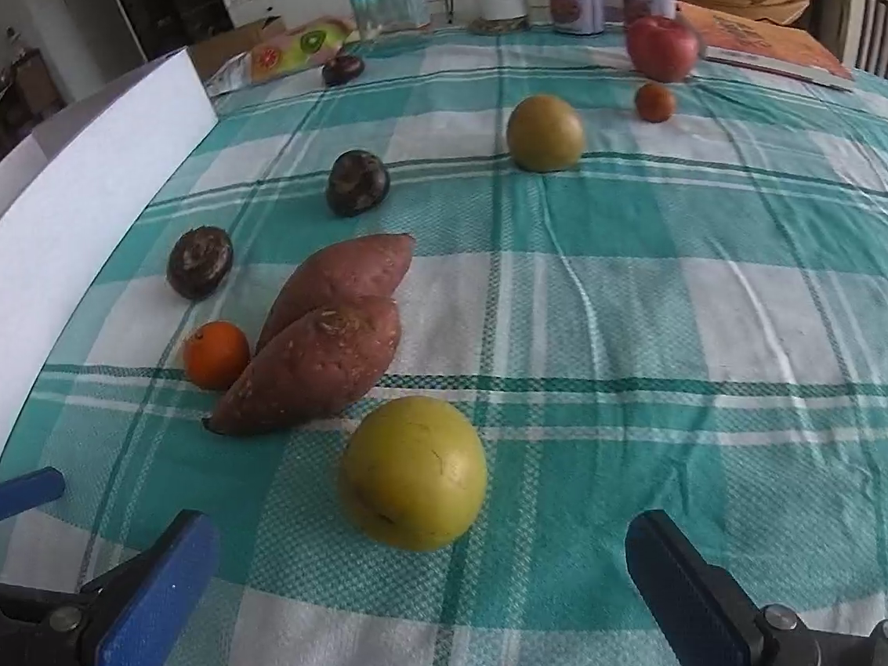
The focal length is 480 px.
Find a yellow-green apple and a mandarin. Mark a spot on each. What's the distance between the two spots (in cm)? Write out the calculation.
Yellow-green apple: pixel (415, 472), depth ≈ 13.5 cm
Mandarin: pixel (215, 355), depth ≈ 21.1 cm
Offset in the image plane ≈ 10.1 cm
Depth offset = 21.1 - 13.5 = 7.6 cm
Total distance = √(offset in the image plane² + depth offset²) = √(10.1² + 7.6²) = 12.6 cm
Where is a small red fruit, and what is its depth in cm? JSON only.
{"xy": [654, 103], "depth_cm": 28.4}
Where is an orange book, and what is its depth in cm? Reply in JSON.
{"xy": [758, 41], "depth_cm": 34.2}
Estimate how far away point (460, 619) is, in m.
0.145
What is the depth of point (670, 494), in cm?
15.5
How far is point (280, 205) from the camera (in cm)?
30.9
